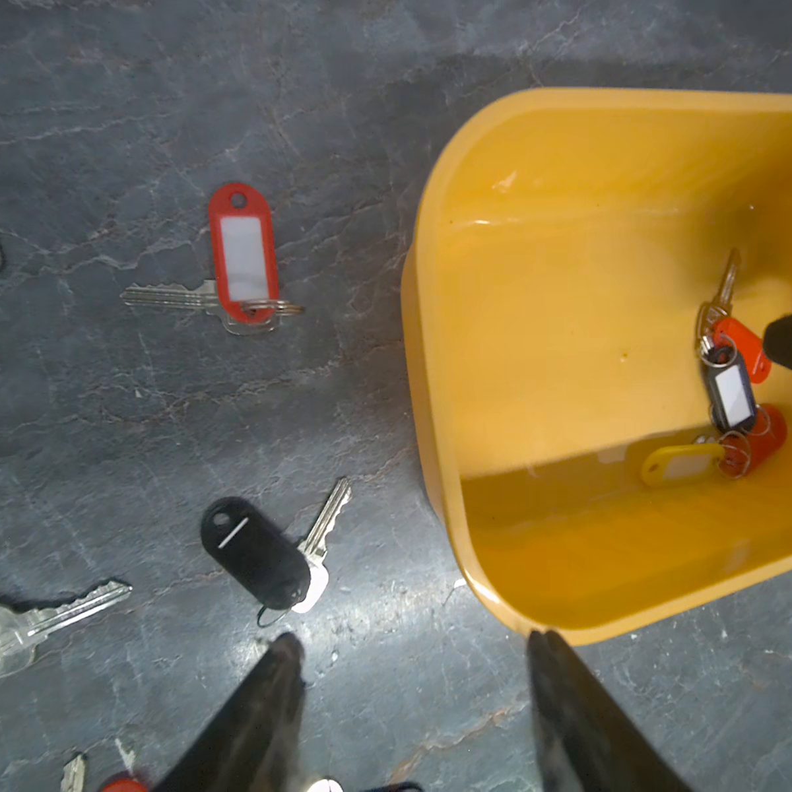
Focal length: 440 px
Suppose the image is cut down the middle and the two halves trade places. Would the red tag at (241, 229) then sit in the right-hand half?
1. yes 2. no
1
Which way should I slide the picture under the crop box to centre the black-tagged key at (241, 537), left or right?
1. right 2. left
1
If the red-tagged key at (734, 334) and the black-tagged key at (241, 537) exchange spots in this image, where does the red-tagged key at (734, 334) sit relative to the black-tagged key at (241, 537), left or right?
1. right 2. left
2
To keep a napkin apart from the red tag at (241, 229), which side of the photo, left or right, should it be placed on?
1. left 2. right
2
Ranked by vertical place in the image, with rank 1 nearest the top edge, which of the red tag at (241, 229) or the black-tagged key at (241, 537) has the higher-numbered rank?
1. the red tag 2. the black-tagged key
2
